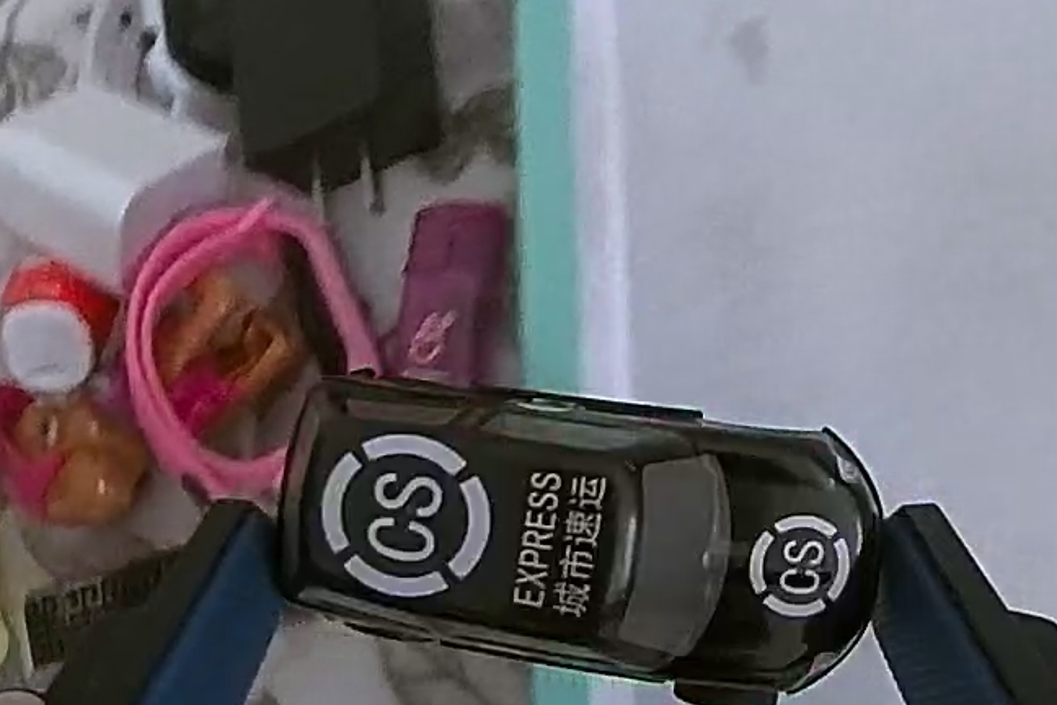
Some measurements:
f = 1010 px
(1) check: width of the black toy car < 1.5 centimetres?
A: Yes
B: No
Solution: B
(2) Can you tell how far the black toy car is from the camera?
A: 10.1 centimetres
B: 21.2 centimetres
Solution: A
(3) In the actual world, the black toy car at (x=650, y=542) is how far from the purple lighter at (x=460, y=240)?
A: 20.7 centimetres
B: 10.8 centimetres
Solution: B
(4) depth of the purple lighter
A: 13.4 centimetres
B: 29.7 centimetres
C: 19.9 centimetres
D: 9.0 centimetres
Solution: C
